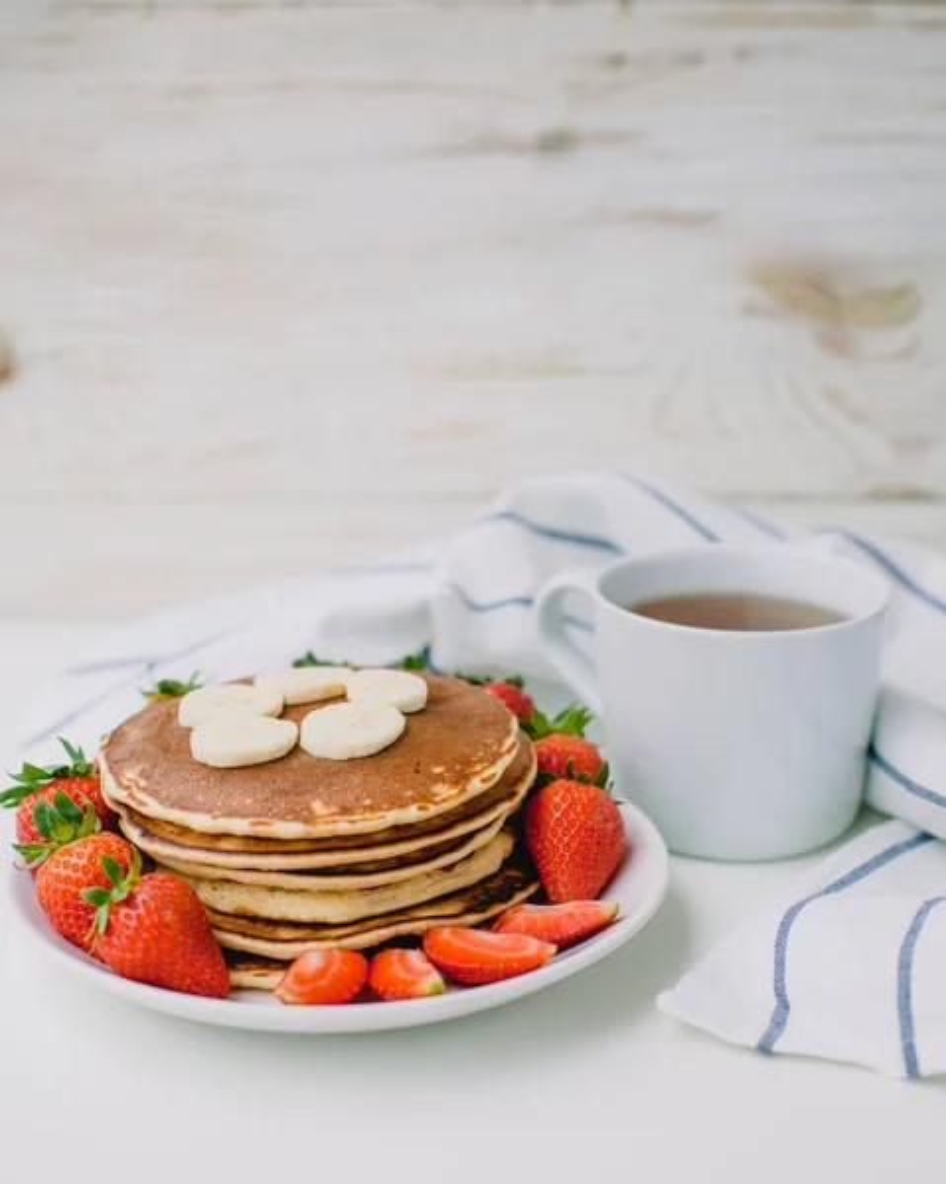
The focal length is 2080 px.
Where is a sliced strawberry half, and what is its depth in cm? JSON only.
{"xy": [484, 954], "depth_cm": 59.4}
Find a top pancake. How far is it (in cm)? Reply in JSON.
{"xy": [313, 782], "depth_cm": 61.9}
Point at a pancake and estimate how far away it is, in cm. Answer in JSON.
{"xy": [336, 847], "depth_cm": 59.9}
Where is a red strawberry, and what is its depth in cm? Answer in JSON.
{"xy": [157, 932], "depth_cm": 58.4}
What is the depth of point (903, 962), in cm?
60.9
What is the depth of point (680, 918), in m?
0.674
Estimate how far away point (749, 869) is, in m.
0.712
